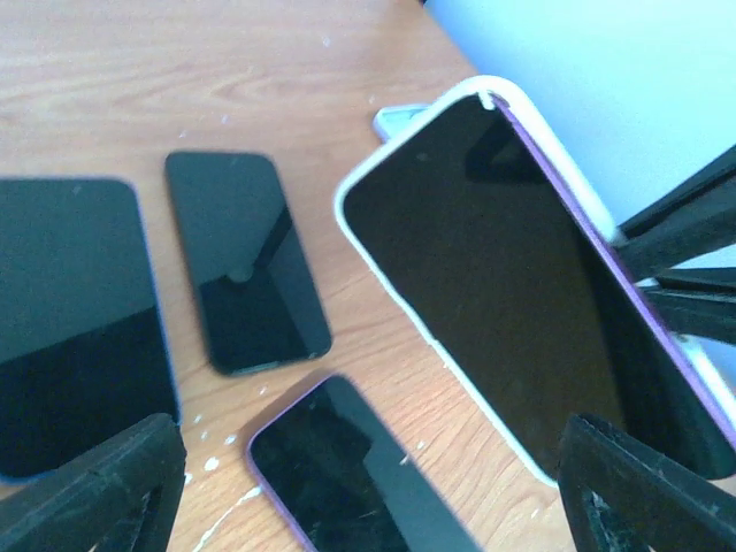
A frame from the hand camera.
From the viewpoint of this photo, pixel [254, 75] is 363 millimeters away.
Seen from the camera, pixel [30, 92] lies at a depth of 264 millimeters.
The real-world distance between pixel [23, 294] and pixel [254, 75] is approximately 244 millimeters.
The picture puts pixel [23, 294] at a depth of 202 millimeters.
